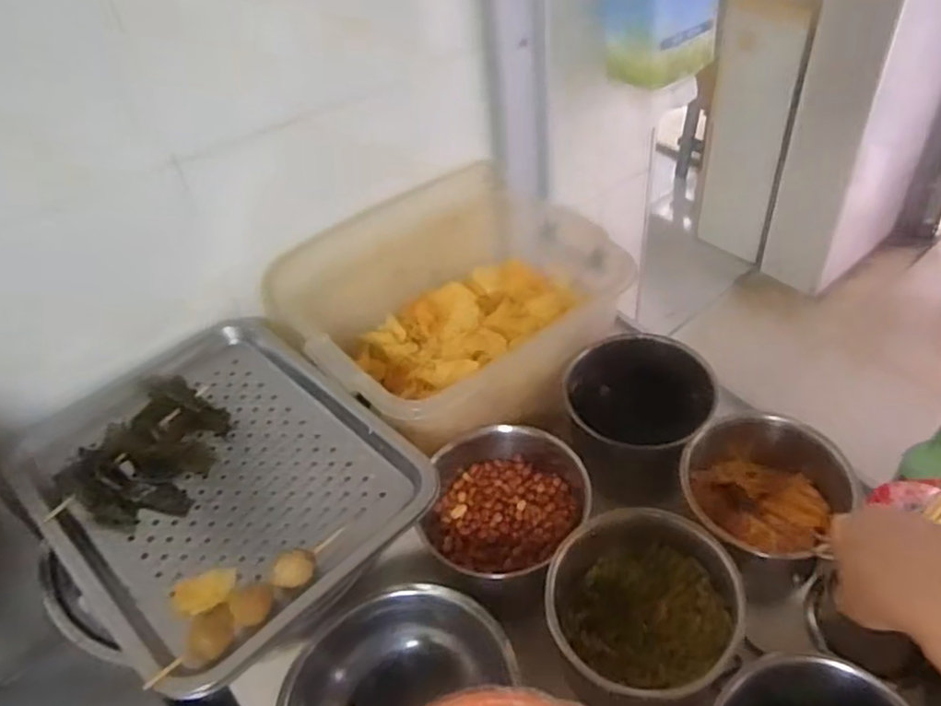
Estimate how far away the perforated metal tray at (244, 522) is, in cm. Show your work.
Edges: (130, 668), (426, 457)
Physical span ~ 33.5 cm
Apparent span = sqrt((426 - 130)**2 + (668 - 457)**2) = 364 px
Focal length ~ 720 px
Distance from the camera = focal length * physical span / apparent span = 720 * 33.5 / 364 = 66.3 cm
